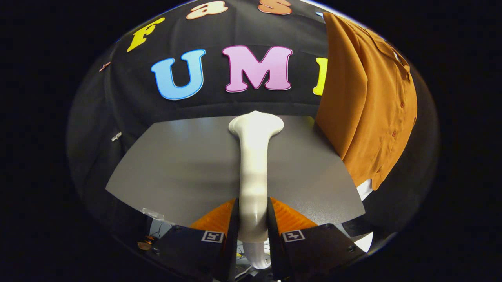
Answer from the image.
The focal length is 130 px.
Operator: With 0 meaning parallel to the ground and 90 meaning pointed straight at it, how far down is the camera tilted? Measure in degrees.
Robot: 42°
